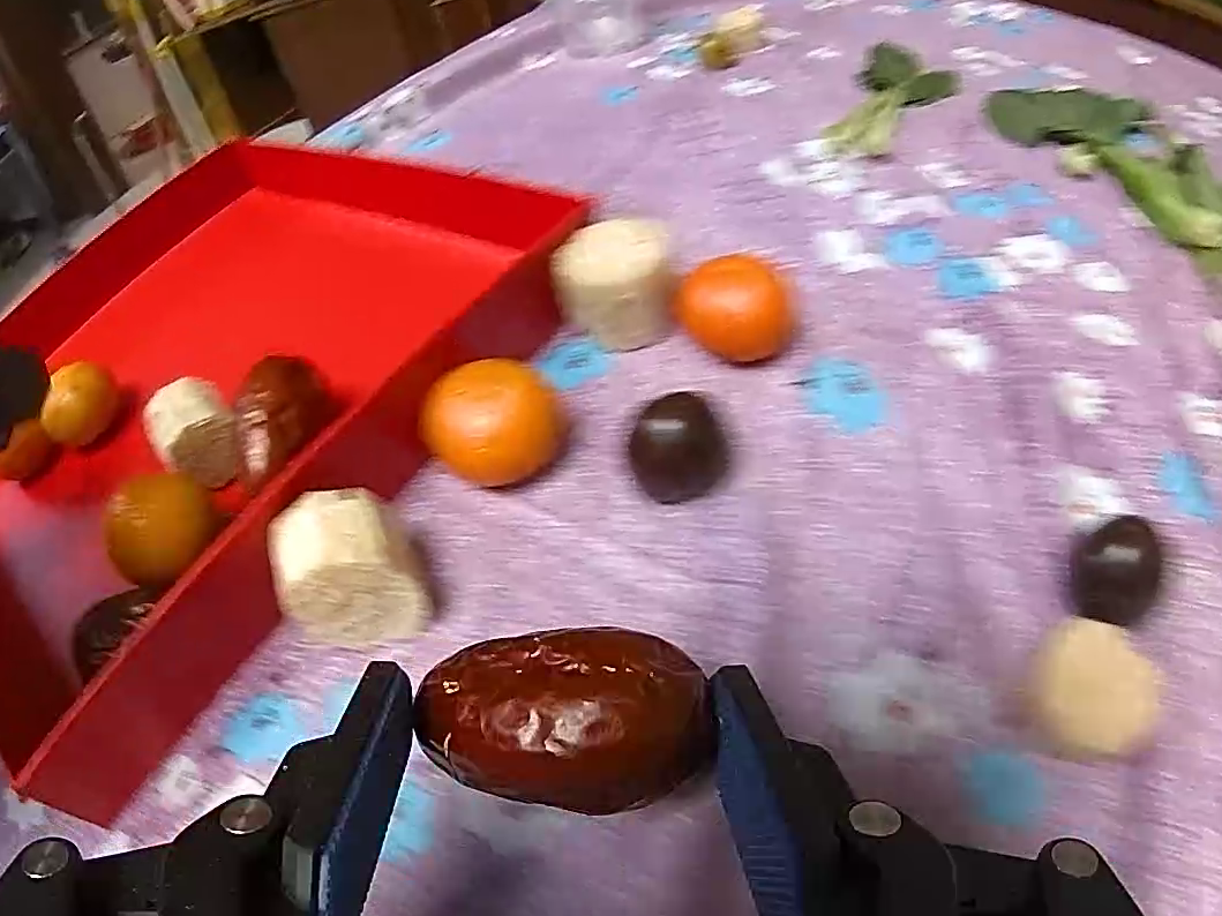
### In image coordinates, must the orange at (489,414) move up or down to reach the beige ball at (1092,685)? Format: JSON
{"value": "down"}

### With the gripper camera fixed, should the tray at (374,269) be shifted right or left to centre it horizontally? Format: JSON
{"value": "right"}

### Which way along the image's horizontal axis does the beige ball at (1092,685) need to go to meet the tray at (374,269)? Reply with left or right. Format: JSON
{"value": "left"}

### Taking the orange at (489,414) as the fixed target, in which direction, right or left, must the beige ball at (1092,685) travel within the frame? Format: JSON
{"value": "left"}

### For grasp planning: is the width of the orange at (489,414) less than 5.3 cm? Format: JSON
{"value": true}

